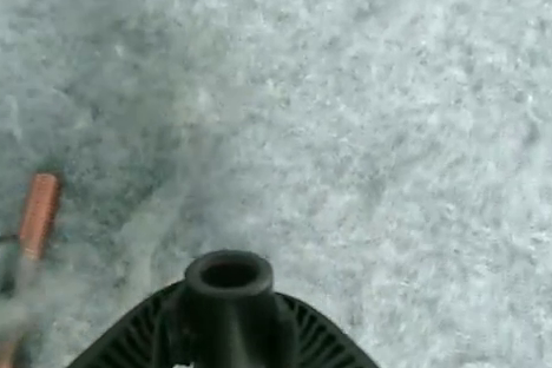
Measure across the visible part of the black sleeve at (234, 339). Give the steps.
Physical span ≈ 2.6 cm
Opposite edges: (169, 339), (294, 339)
Apparent span = 294 - 169 = 125 px
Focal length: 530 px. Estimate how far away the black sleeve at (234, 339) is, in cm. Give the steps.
Depth = focal length * physical span / apparent span = 530 * 2.6 / 125 = 11.0 cm
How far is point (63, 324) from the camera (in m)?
0.173
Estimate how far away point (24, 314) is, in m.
0.173
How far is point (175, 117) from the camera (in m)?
0.190
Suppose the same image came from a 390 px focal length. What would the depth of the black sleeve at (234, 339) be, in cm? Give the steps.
Depth = focal length * physical span / apparent span = 390 * 2.6 / 125 = 8.1 cm
